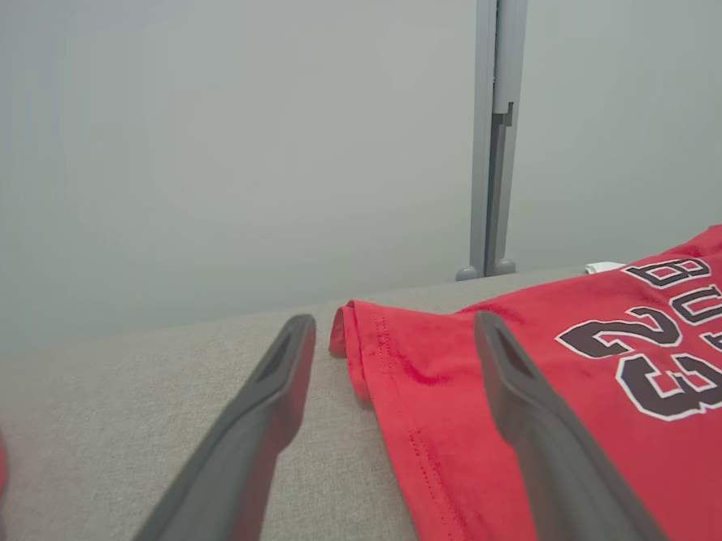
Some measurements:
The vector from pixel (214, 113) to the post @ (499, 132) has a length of 408 millimeters.
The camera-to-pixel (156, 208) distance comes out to 569 millimeters.
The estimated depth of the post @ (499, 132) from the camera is 602 millimeters.
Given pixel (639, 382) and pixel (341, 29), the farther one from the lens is pixel (341, 29).
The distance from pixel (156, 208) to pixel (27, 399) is 326 millimeters.
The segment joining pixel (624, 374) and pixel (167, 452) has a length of 256 millimeters.
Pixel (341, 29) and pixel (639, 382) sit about 506 millimeters from each other.
